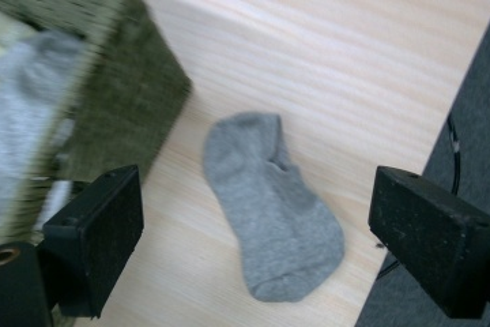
length (the grey sock at [285, 224])	14 centimeters
breadth of the grey sock at [285, 224]	7 centimeters
the grey sock at [285, 224] z-depth	22 centimeters
